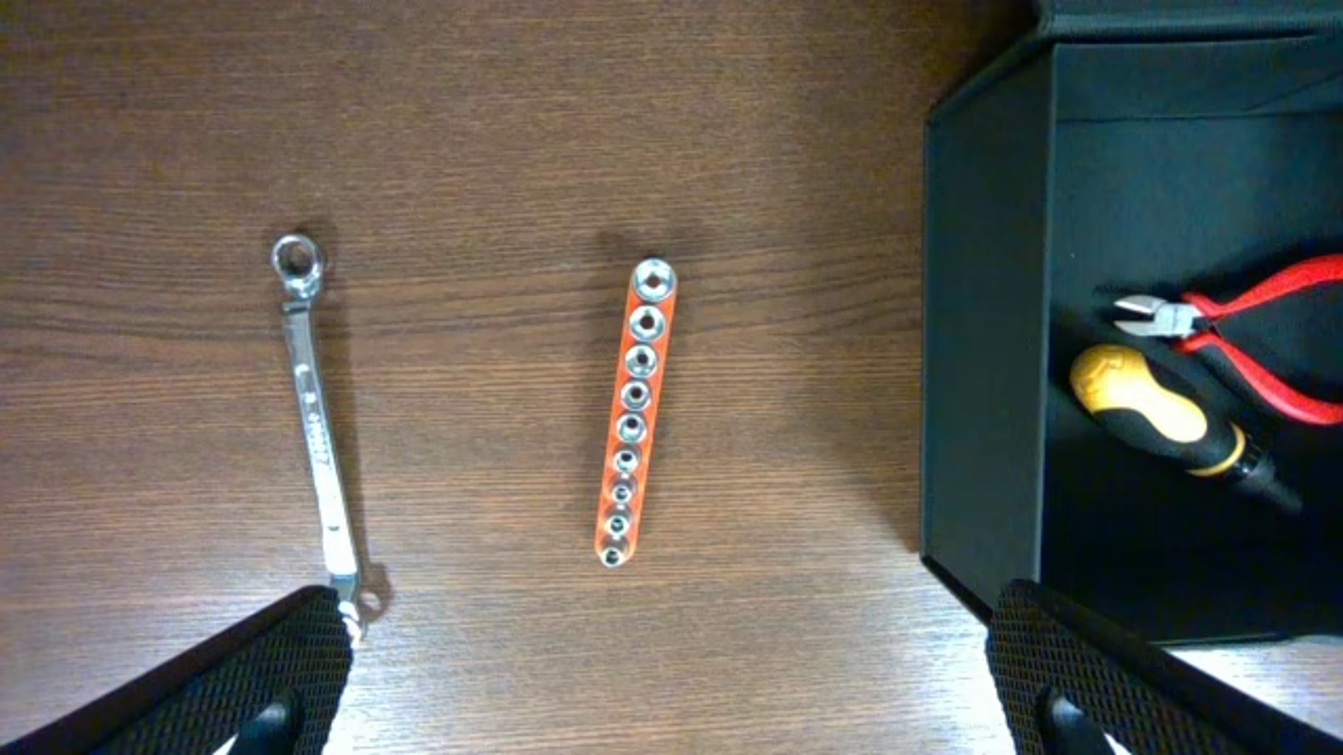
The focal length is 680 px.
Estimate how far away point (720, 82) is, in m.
0.26
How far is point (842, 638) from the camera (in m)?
0.29
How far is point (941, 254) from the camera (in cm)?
26.3
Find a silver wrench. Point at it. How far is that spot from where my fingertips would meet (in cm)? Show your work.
Where the fingertips would meet: at (667, 620), depth ≈ 9.5 cm
Silver wrench: at (296, 254), depth ≈ 26.8 cm
Ahead = object depth − fingertip depth = 26.8 − 9.5 = 17.3 cm
Right of the fingertips ≈ -14.8 cm
Down from the fingertips ≈ -8.3 cm
Total distance = √(ahead² + right² + down²) = √(17.3² + (-14.8)² + (-8.3)²) = 24.2 cm
